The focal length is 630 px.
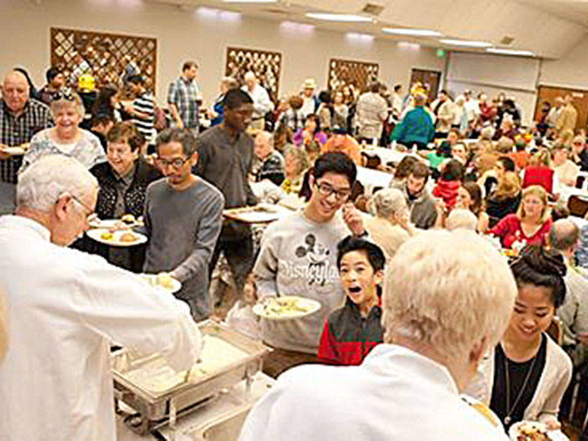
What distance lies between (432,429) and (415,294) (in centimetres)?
25

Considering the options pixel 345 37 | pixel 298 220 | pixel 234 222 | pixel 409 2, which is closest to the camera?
pixel 298 220

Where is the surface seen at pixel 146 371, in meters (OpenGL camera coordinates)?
(-0.49, -0.50, -2.12)

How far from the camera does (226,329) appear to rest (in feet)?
7.88

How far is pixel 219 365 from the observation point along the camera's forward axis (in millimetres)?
2190

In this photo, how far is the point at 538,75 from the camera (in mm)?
19071

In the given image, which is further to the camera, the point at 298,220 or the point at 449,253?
the point at 298,220

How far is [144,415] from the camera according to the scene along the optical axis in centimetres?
198

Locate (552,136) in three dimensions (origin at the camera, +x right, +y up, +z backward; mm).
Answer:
(5828, 1883, -13925)

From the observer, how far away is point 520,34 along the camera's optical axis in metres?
15.1

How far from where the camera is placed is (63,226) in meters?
1.91

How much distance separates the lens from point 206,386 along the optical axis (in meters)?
2.07

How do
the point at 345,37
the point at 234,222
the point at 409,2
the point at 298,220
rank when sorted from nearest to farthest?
the point at 298,220, the point at 234,222, the point at 409,2, the point at 345,37

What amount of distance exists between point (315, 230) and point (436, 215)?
8.12 feet

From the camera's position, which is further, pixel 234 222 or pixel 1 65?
pixel 1 65

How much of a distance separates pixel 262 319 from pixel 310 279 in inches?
11.3

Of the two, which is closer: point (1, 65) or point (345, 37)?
point (1, 65)

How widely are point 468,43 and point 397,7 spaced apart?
212 inches

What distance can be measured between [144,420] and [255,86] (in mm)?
8668

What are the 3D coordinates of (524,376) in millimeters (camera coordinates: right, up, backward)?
(855, -579, -2303)

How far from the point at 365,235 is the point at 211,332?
108cm

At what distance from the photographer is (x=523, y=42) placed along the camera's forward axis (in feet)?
52.1

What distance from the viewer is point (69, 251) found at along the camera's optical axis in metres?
1.71
